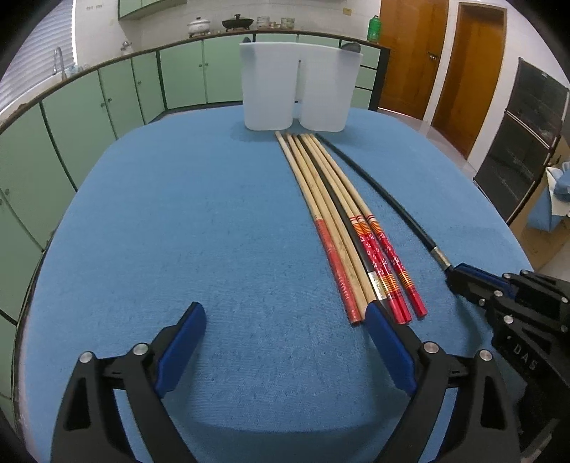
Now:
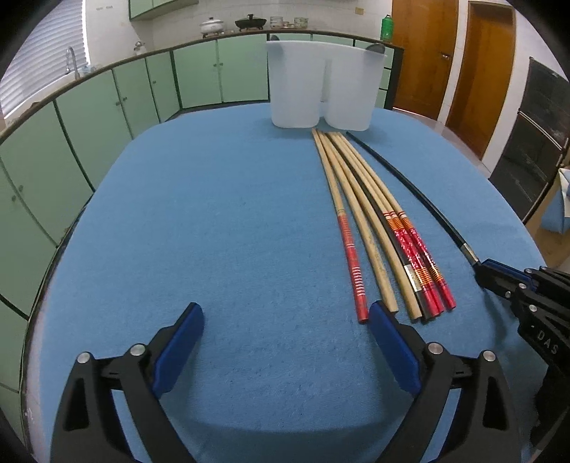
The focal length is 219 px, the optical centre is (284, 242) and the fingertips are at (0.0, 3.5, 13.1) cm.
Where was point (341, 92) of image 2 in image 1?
[315, 93]
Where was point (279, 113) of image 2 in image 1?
[251, 115]
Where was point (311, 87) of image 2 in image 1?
[284, 88]
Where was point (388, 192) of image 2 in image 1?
[358, 195]
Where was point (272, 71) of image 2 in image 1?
[243, 72]
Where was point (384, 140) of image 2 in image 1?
[360, 141]
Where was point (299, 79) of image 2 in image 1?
[271, 80]
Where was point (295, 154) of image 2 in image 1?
[269, 156]
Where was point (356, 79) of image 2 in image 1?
[330, 79]
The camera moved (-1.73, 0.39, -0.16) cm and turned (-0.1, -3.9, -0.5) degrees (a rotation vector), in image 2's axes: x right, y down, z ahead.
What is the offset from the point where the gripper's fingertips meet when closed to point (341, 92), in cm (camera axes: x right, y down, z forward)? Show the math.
In image 1: (315, 93)
Lens distortion: too large to triangulate
Estimated depth ≈ 22.1 cm
Right of the camera ≈ 7.1 cm
Down from the camera ≈ -18.7 cm
From the fingertips = (right, down, depth) - fingertips = (7.1, -18.7, 22.1) - (0.0, 3.5, 13.1) = (7.1, -22.2, 9.0) cm
Is that point where the fingertips would close? no
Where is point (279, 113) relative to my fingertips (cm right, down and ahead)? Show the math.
In image 1: (251, 115)
Lens distortion: too large to triangulate
Estimated depth ≈ 24.5 cm
Right of the camera ≈ -0.7 cm
Down from the camera ≈ -16.4 cm
From the fingertips = (right, down, depth) - fingertips = (-0.7, -16.4, 24.5) - (0.0, 3.5, 13.1) = (-0.7, -19.9, 11.4) cm
Is that point where the fingertips would close? no
